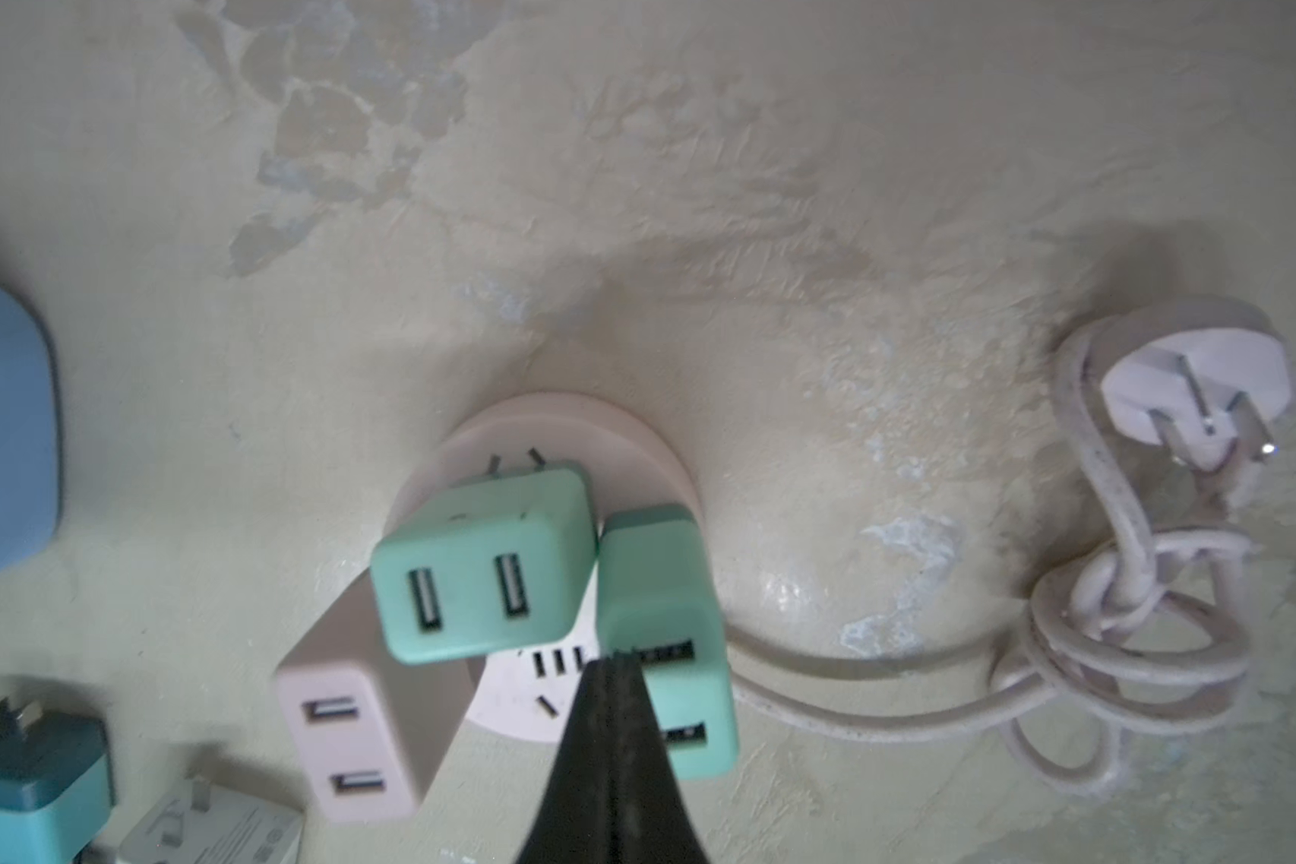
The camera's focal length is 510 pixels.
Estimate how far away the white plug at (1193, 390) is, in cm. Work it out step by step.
Real span: about 4.5 cm
Edge pixels: (1172, 300), (1212, 469)
Span in the image = sqrt((1212 - 1172)^2 + (469 - 300)^2) = 174 px
Distance from the camera = focal length * real span / span in the image = 510 * 4.5 / 174 = 13.2 cm
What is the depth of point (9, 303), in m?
0.17
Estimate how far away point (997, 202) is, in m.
0.15
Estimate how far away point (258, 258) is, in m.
0.17
